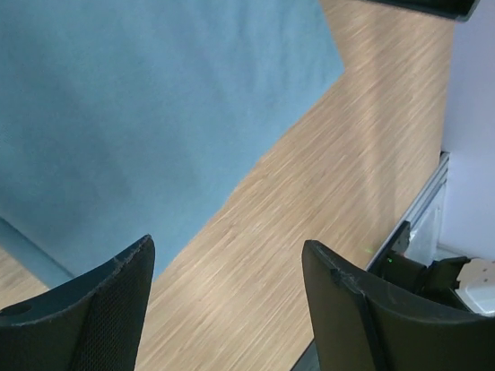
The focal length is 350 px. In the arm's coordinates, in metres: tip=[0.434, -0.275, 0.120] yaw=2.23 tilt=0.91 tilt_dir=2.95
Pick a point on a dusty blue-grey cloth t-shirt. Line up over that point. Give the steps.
Dusty blue-grey cloth t-shirt: pixel (115, 106)
Spot straight below the gripper: (161, 209)
Error right in the image ≈ -0.020 m
Error up in the image ≈ 0.054 m
Image right, in the arm's axes = (cos(yaw), sin(yaw)) = (cos(2.23), sin(2.23)) = (-0.612, 0.790)
Image up, in the arm's axes = (-sin(yaw), cos(yaw)) = (-0.790, -0.612)
Move = error right × image right + error up × image up = -0.020 × (-0.612, 0.790) + 0.054 × (-0.790, -0.612) = (-0.030, -0.049) m
New position = tip + move = (0.434, -0.275) + (-0.030, -0.049) = (0.404, -0.324) m
Distance to move = √((-0.030)² + (-0.049)²) = 0.057 m
Lined up to begin with (within 0.02 m)? 0.057 ≥ 0.02, so no
